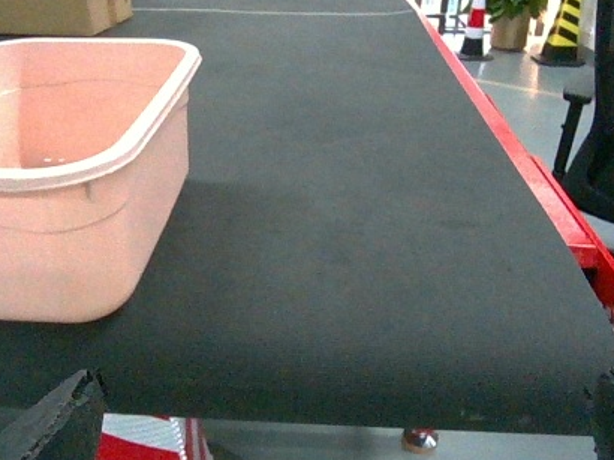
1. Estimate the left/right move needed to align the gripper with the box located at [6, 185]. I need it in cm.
left by 19
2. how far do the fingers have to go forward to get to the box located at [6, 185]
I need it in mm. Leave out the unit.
263
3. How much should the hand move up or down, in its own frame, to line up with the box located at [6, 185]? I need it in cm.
down by 8
